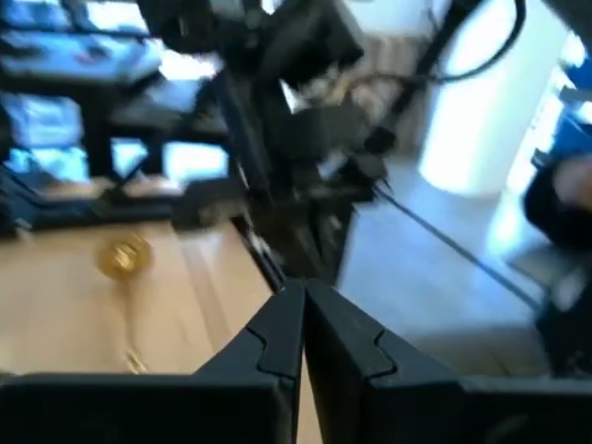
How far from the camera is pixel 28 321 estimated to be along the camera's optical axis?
1.312 ft

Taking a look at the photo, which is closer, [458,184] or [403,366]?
[403,366]

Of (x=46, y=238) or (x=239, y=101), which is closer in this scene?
(x=239, y=101)

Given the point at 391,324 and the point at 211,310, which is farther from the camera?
the point at 391,324

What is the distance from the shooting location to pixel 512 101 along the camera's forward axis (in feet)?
9.71

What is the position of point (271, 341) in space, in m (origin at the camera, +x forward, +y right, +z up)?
(0.069, -0.004, -0.021)

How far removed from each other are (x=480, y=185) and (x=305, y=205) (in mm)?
3303

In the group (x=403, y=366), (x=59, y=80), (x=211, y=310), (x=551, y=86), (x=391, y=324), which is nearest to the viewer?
(x=403, y=366)

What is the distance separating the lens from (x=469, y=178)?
324.5 cm

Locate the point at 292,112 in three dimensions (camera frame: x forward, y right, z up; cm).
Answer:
(29.0, -0.3, 7.9)

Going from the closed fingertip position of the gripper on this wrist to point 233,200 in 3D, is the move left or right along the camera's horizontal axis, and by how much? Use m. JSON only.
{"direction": "left", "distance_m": 0.044}

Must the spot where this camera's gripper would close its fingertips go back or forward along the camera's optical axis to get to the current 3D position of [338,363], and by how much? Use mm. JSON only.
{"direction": "back", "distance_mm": 38}

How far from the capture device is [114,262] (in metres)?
0.45

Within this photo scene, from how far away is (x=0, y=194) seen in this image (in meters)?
0.52

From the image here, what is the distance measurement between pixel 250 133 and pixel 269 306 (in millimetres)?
241

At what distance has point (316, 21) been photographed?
294mm

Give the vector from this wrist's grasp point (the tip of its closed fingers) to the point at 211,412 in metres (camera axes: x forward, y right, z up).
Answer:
(-0.075, -0.008, 0.003)

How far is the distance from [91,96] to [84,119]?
5.4 centimetres

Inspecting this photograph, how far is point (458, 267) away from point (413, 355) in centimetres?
237.4

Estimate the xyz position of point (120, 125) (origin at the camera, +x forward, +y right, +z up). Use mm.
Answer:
(876, -400, 220)

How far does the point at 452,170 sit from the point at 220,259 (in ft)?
10.13

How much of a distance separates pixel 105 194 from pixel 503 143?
10.452ft

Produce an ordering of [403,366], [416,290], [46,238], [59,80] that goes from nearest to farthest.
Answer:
[403,366] → [46,238] → [59,80] → [416,290]

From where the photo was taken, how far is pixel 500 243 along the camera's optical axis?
258.4cm

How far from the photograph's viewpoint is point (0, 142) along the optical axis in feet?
1.56

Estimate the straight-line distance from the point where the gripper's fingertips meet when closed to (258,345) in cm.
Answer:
4.3

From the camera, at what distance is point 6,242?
51.4cm
